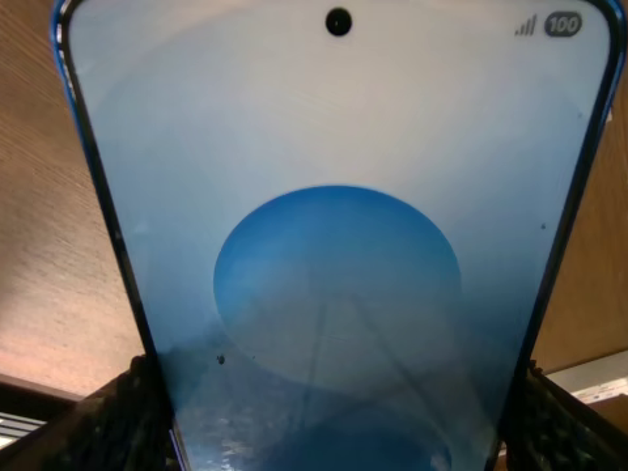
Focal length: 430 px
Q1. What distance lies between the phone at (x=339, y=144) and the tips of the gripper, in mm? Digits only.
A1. 58

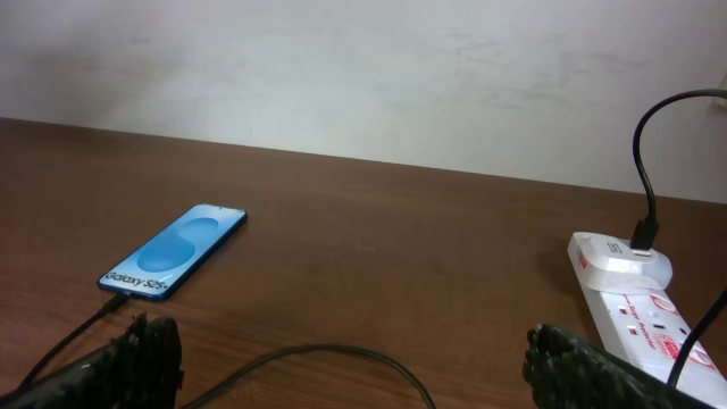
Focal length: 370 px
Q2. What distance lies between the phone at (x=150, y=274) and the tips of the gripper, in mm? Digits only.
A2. 328

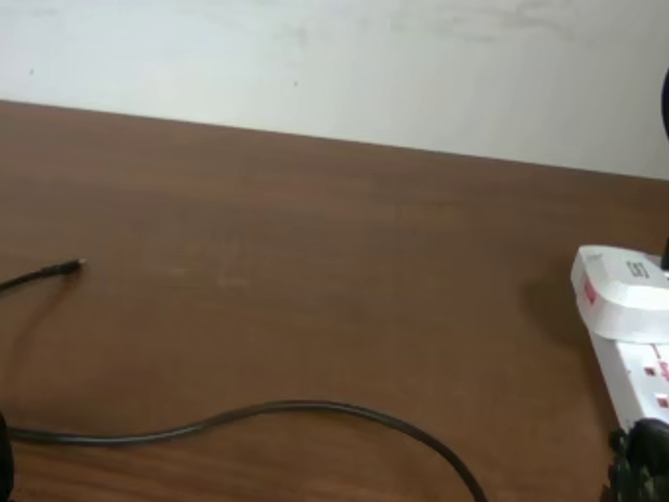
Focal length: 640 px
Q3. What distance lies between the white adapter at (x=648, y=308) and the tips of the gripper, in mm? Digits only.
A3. 299

